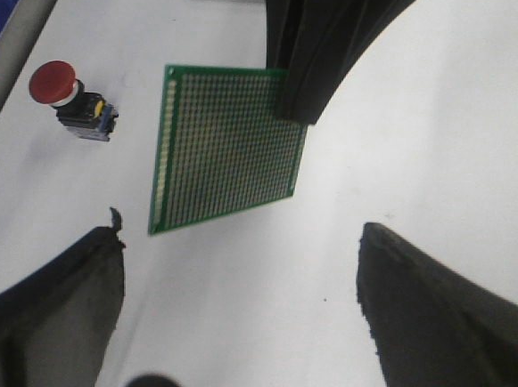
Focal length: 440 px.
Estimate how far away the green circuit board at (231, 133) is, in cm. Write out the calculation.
Physical span ≈ 5.5 cm
Edge pixels: (224, 215), (237, 69)
Apparent span = √((237 − 224)² + (215 − 69)²) = 147 px
Distance from the camera = focal length × physical span ÷ apparent span = 440 × 5.5 ÷ 147 = 16.5 cm
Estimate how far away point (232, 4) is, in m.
0.43
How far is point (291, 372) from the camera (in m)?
0.29
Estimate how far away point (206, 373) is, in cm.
30.4
